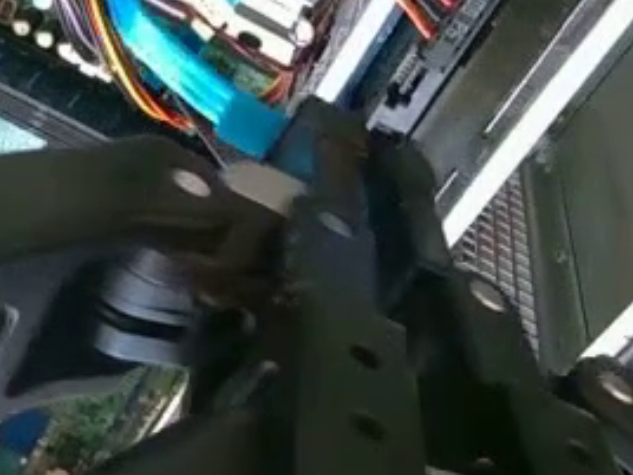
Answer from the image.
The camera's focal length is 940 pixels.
In camera coordinates, the point at [230, 381] has a depth of 11 cm.
The point at [388, 211] is at a depth of 14 cm.
The point at [1, 339] lies at roughly 10 cm from the camera.
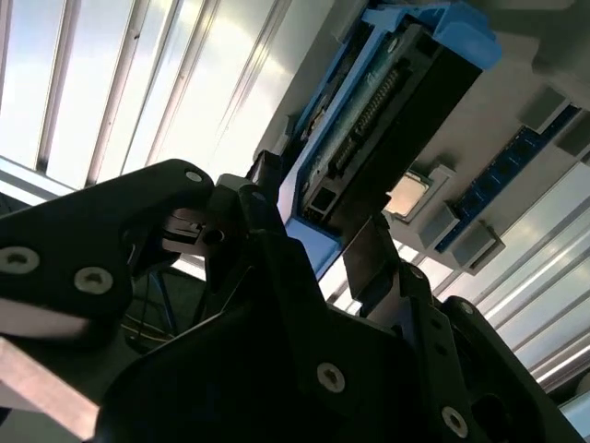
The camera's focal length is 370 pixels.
In camera coordinates, the point at [497, 267] has a depth of 33 cm.
The point at [190, 57] is at a depth of 25 cm.
The point at [548, 225] lies at roughly 30 cm from the camera.
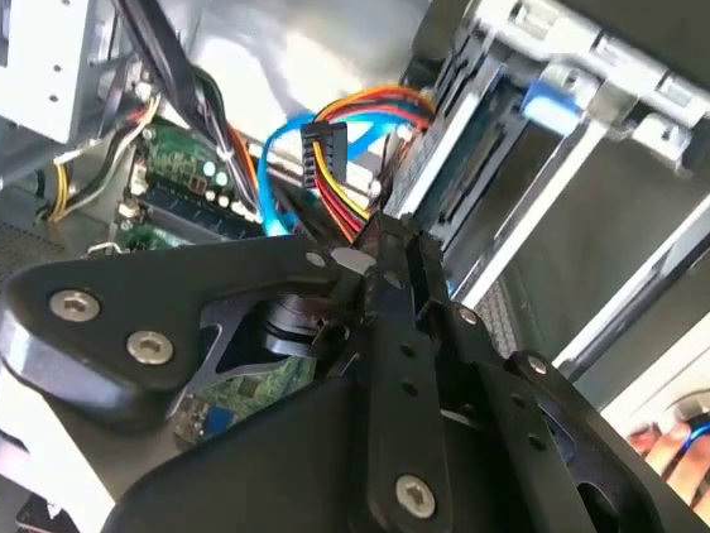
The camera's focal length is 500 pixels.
In camera coordinates, the point at [618, 514] has a depth of 9 cm.
The point at [456, 495] is at a depth of 8 cm.
The point at [13, 384] lies at roughly 7 cm from the camera.
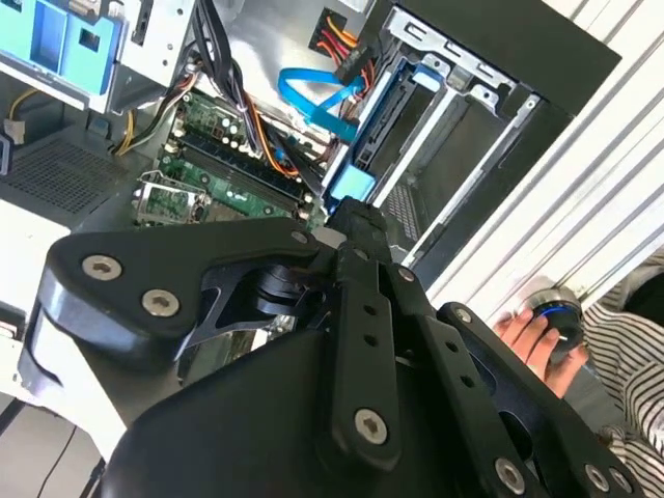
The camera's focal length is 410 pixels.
In camera coordinates, the point at [231, 80] has a depth of 33 cm.
The point at [395, 324] is at a depth of 11 cm.
The point at [578, 218] lies at roughly 45 cm from the camera.
